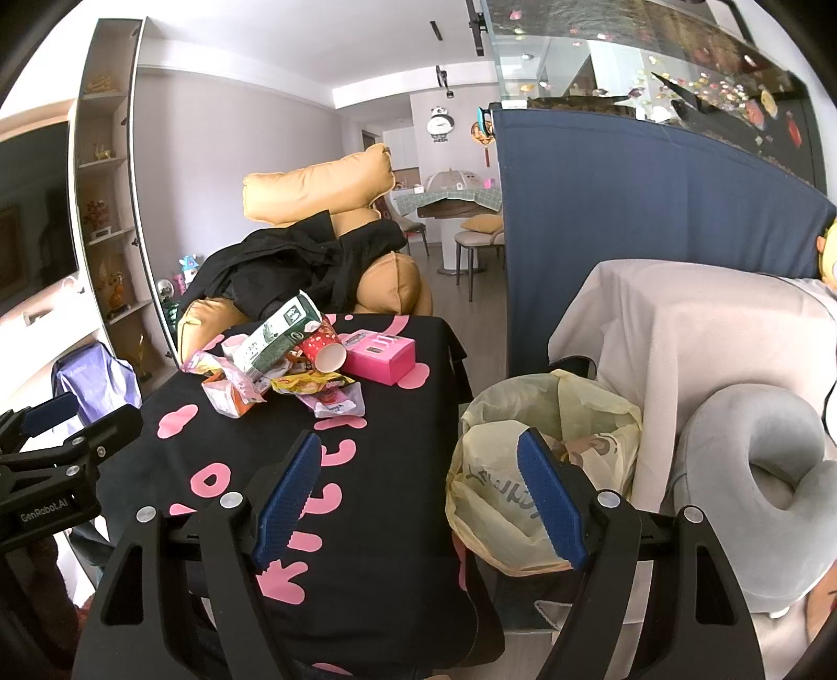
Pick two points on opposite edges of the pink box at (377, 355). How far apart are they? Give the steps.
Real size ≈ 7.3 cm
Edges: (373, 380), (382, 334)
Size in pixels = √((382 - 373)² + (380 - 334)²) = 47 px
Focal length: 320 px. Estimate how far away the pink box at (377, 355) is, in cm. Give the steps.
Depth = focal length × real size / size in pixels = 320 × 7.3 / 47 = 49.7 cm
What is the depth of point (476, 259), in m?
2.93
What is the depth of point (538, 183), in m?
0.46
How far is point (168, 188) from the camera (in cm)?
164.0
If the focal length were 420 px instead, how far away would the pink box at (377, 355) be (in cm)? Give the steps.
Depth = focal length × real size / size in pixels = 420 × 7.3 / 47 = 65.2 cm
